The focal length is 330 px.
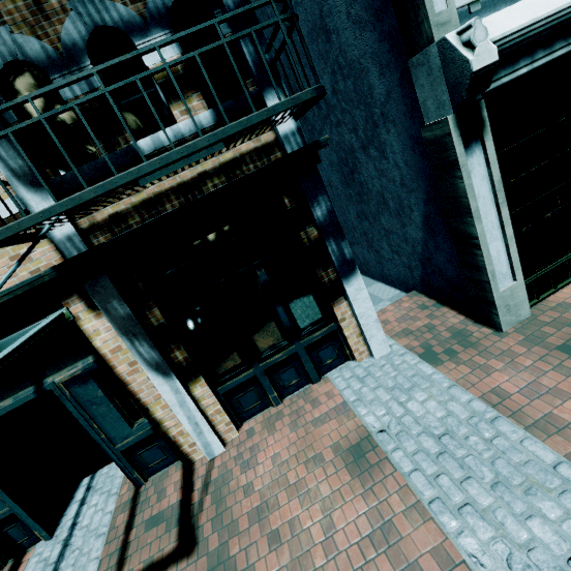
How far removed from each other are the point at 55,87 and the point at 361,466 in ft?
15.1

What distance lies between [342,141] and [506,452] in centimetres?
571

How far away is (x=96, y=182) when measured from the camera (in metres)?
4.00

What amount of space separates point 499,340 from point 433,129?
9.71 ft

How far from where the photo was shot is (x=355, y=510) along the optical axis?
11.0 feet

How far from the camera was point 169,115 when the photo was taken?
4.17 metres

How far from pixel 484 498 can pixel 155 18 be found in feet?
19.5

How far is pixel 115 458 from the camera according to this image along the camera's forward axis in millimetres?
4920

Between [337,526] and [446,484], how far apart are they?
1.15 m

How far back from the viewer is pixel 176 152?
287cm

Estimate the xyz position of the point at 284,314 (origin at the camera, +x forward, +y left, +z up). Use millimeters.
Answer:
(5086, -3, -454)

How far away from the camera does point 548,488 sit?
2.76m

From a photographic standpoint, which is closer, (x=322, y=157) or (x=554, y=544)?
(x=554, y=544)

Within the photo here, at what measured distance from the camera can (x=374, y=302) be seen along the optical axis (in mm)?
7494

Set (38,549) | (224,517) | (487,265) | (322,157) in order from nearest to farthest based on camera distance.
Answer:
(224,517) → (487,265) → (38,549) → (322,157)

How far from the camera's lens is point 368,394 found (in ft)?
15.4

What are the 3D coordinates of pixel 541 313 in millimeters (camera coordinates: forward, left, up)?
(4638, -3665, -407)

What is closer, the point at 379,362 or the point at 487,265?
the point at 487,265

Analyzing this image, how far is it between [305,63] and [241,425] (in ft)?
22.1

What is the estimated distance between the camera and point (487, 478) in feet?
10.0

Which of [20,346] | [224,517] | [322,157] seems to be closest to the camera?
[20,346]

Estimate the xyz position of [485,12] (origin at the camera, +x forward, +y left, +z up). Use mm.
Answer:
(3736, -2293, 3111)

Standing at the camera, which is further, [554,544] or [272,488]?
[272,488]
